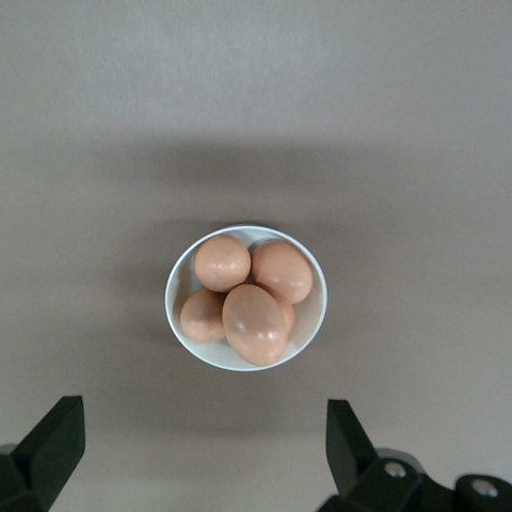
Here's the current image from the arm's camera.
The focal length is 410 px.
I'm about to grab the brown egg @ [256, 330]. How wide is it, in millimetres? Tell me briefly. 42 mm or so.
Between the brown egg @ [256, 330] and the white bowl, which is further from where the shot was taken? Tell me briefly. I'd go with the white bowl.
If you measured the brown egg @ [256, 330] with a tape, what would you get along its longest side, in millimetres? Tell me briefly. I'd say 58 mm.
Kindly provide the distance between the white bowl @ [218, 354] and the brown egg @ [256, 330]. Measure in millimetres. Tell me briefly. 59 mm
